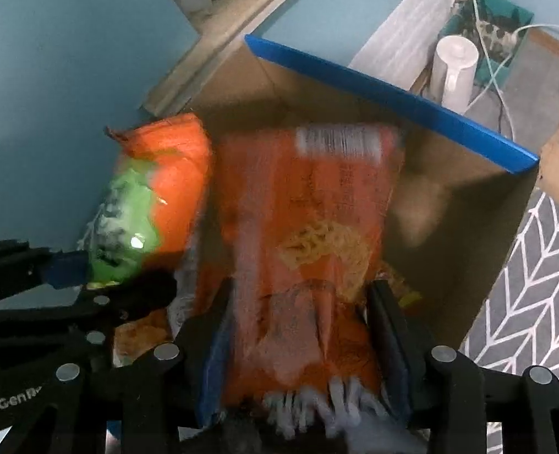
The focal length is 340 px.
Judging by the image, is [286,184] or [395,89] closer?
[286,184]

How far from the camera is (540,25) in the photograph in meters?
0.78

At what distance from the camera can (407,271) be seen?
10.02 inches

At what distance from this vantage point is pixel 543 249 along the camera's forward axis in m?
0.22

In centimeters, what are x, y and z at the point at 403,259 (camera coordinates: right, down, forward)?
(9.9, 2.7, 25.8)

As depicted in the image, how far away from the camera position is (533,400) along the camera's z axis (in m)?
0.05

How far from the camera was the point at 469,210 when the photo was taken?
9.66 inches

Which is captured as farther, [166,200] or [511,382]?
[166,200]

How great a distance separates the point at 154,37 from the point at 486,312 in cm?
41.1

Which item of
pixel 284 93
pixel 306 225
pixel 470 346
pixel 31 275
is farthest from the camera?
pixel 284 93

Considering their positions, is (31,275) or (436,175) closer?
(31,275)

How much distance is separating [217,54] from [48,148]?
0.21m

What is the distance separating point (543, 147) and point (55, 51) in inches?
47.56

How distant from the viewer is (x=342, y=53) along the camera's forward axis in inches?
23.05

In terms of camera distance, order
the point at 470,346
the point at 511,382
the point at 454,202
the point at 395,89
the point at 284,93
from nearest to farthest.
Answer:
the point at 511,382 → the point at 395,89 → the point at 470,346 → the point at 454,202 → the point at 284,93

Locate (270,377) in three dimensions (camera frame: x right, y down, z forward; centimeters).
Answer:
(-0.3, 3.7, 7.9)

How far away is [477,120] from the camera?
90.9 centimetres

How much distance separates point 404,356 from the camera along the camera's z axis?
0.237 feet

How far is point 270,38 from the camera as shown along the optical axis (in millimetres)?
417

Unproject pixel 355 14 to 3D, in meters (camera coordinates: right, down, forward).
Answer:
(0.137, -0.395, 0.529)

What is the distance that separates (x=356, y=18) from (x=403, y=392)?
0.65m

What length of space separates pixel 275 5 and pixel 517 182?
34.6 cm

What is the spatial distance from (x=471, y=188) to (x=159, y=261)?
214mm
